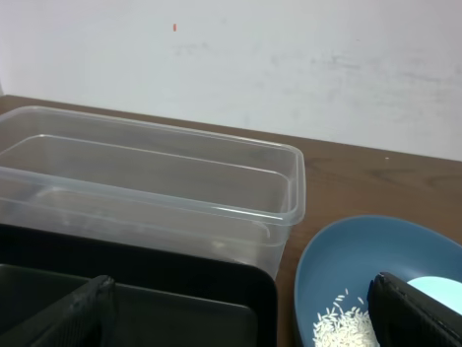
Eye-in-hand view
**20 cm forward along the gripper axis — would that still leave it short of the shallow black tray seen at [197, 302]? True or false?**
false

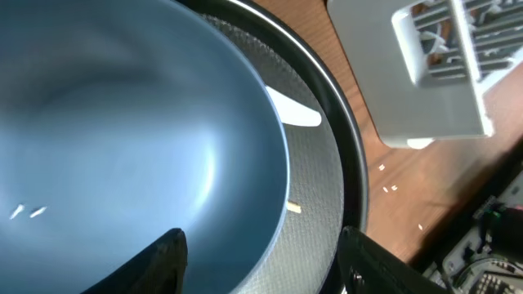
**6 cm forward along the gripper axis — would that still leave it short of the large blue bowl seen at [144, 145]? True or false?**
true

